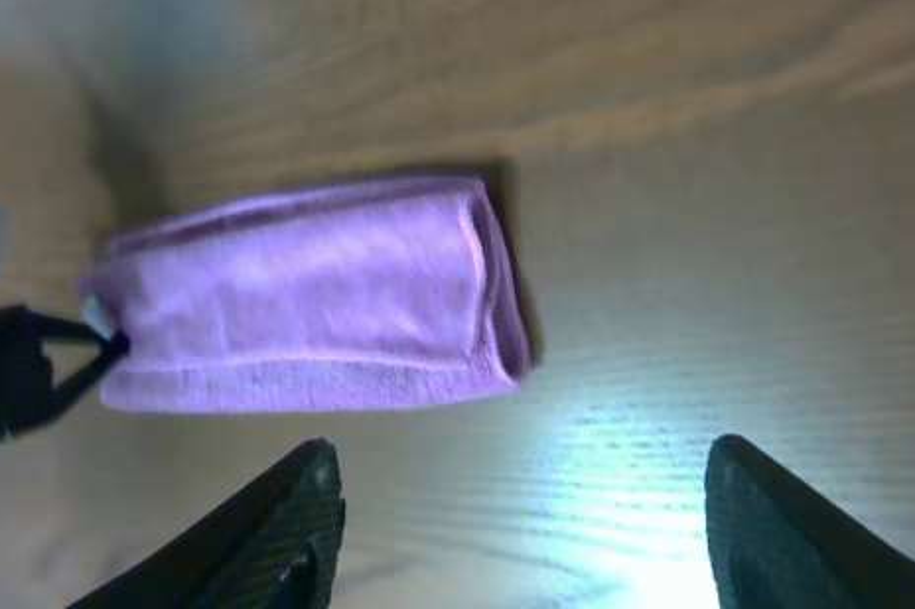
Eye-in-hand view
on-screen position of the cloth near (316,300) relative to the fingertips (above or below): above
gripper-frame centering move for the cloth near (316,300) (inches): left: 4, down: 4
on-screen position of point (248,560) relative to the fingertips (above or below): below
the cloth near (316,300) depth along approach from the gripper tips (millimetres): 218
